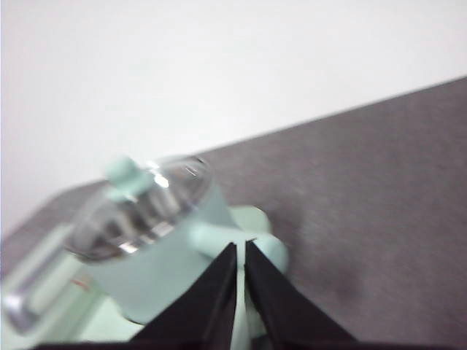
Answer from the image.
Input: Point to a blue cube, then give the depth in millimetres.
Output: Not in the image
Input: Give a pixel on the lid, and its distance along the optical axis in millimetres.
Output: <142, 208>, 320 millimetres
